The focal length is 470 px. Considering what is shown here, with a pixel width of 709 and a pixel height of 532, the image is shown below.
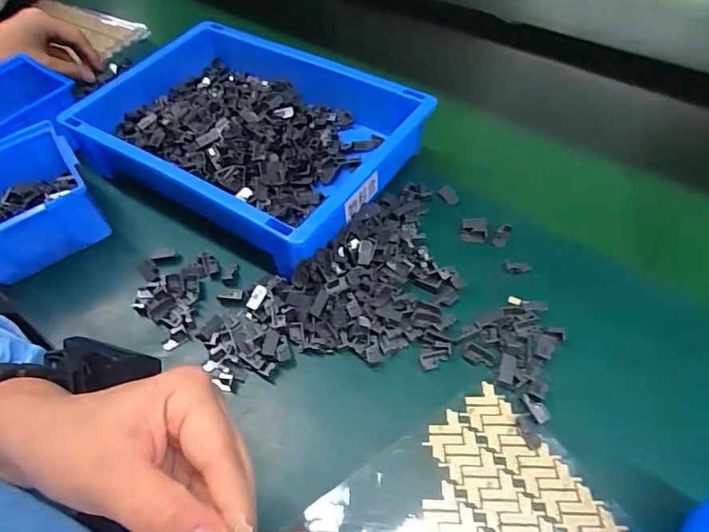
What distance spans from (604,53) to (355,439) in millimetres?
583

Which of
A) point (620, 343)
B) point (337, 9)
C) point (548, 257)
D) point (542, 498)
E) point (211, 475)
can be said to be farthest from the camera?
point (337, 9)

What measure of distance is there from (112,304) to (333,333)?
190 millimetres

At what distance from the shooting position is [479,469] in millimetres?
311

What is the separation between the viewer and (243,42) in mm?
510

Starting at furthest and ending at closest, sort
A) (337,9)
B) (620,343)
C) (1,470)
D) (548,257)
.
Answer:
(337,9) → (548,257) → (620,343) → (1,470)

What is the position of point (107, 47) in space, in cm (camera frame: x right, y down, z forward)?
(-32.2, -28.5, 61.9)

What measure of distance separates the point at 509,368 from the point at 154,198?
1.201 feet

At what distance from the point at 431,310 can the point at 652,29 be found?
67.5 cm

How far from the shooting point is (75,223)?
0.415m

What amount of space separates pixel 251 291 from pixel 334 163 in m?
0.152

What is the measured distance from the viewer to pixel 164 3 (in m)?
0.746

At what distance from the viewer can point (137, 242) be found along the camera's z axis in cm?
45.3

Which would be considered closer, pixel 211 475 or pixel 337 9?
pixel 211 475

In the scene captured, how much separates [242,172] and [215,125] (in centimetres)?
5.6

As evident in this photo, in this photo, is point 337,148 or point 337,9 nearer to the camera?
point 337,148

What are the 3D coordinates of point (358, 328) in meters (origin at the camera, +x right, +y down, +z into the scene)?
(0.003, 0.049, 0.369)

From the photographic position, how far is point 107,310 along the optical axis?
15.55 inches

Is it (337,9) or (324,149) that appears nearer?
(324,149)

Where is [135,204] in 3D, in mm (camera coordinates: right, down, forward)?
(-218, -61, 472)

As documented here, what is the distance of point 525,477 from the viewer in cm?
30.7

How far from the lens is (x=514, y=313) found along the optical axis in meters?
0.371

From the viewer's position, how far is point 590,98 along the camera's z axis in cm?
59.1
